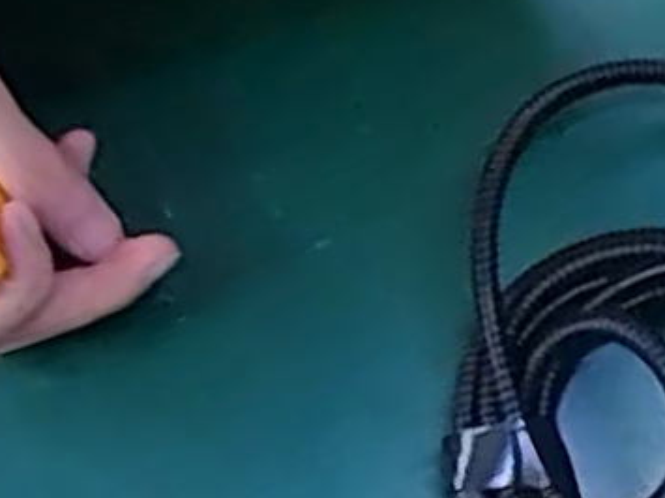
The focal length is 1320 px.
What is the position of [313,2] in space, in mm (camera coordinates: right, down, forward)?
(-6, -79, 431)

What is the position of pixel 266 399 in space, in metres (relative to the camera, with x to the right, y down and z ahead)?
(-0.019, 0.044, 0.385)

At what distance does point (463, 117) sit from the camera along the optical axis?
412mm

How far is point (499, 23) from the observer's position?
0.422 metres

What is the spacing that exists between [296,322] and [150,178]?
0.063 m

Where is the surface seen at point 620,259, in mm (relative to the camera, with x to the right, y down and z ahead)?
(79, 3, 355)

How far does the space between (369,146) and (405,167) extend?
0.013 meters

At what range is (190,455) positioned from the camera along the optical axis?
15.00 inches

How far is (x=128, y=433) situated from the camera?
38.2cm

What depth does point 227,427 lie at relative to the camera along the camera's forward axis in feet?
1.259

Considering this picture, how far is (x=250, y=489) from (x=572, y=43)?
17.1 cm

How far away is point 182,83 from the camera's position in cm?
41.9

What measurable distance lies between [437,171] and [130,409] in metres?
0.116

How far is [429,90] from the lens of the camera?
41.7 centimetres

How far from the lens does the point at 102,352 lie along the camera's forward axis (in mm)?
390

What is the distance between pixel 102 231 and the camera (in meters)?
0.367
